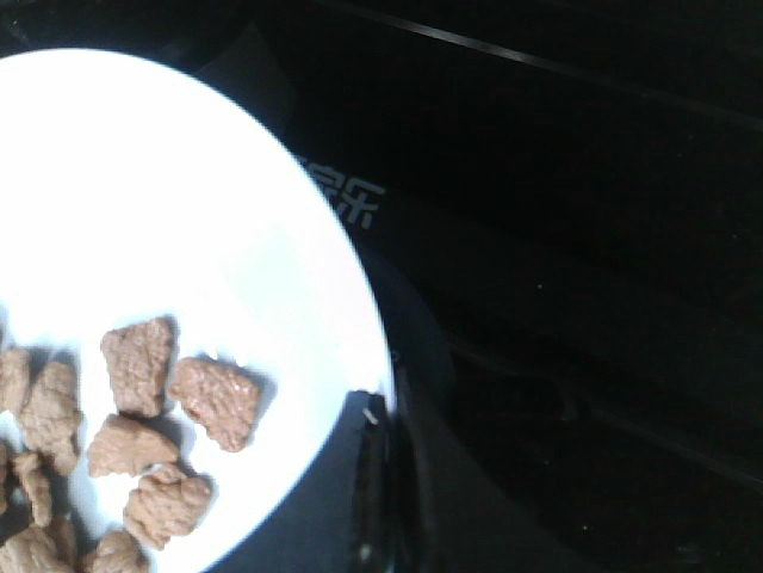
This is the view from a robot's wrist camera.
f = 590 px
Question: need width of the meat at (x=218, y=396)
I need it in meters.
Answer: I'd estimate 0.015 meters.

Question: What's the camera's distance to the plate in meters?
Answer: The plate sits about 0.145 meters away.

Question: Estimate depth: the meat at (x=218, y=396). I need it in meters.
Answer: Roughly 0.142 meters from the viewpoint.

